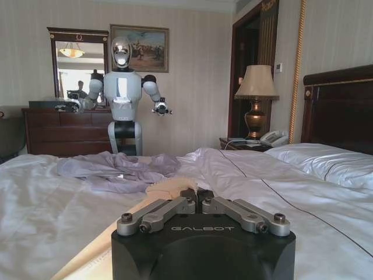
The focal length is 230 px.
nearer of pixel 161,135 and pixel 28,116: pixel 28,116
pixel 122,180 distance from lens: 0.93 m
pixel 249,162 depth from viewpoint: 1.19 m
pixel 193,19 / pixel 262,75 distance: 1.73 m
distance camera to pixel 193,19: 3.31 m
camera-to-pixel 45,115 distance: 2.69 m
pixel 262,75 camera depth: 2.15 m
